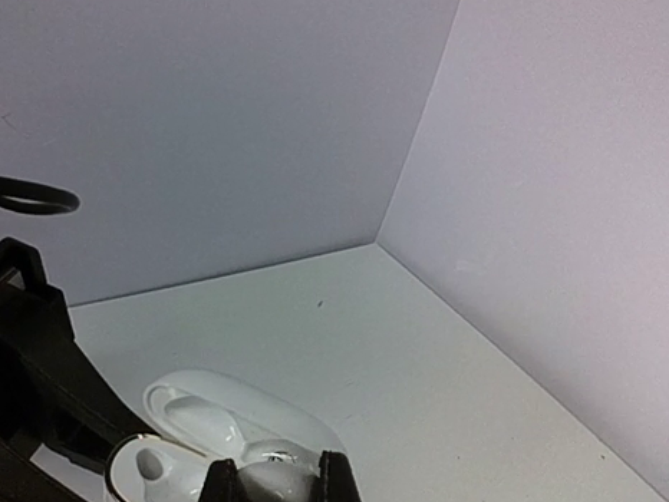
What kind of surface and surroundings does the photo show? A plain white surface with pale walls
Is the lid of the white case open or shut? Open
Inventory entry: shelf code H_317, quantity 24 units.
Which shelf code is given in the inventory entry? H_317
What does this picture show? A robot gripper's dark fingers are at a small white open case on a white surface, in a corner between two plain pale walls.
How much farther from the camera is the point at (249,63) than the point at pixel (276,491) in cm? 39.4 cm
